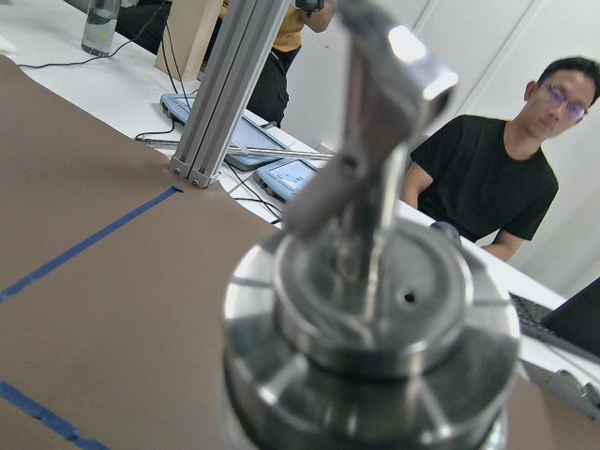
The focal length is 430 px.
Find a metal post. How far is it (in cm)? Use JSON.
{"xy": [231, 94], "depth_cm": 57.1}
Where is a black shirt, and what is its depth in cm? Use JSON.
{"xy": [487, 187], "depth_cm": 148.6}
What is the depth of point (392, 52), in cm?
10.8
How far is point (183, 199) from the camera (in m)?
0.604
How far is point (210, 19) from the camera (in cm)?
122.8
